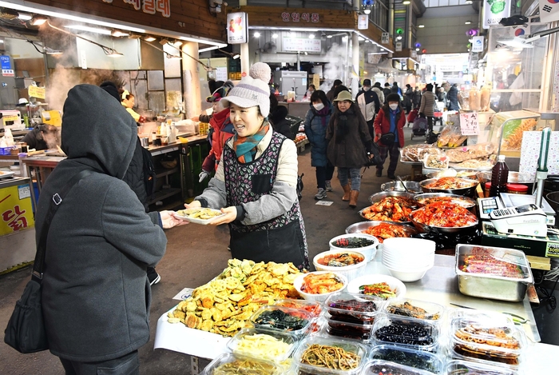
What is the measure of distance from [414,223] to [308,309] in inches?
66.9

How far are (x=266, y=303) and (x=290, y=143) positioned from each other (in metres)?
1.19

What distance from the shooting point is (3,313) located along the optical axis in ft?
14.5

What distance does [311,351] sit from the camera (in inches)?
71.9

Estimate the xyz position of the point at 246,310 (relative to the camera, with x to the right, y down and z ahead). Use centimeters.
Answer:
(-17, 64, 226)

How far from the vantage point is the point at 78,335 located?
196 centimetres

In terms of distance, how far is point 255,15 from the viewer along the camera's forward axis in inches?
625

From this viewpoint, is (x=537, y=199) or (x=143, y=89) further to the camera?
(x=143, y=89)

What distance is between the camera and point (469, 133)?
21.1 feet

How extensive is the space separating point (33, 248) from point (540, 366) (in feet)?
18.9

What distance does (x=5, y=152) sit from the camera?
22.7ft

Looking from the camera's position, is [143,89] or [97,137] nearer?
[97,137]

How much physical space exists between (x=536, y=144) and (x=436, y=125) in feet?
66.2

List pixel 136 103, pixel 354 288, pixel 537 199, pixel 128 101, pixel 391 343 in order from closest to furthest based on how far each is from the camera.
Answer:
pixel 391 343 < pixel 354 288 < pixel 537 199 < pixel 128 101 < pixel 136 103

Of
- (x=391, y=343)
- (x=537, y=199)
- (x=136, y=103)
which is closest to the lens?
(x=391, y=343)

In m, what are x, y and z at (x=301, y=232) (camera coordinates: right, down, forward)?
(0.16, 0.33, 3.18)

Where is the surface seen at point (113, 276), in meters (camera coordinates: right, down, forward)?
(-0.75, 0.40, 1.97)

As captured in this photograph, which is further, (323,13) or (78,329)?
(323,13)

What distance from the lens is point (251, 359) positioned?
5.95 ft

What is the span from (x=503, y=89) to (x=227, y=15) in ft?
29.5

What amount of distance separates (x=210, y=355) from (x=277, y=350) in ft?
1.29

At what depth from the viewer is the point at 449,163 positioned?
20.2 feet

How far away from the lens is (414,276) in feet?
8.27
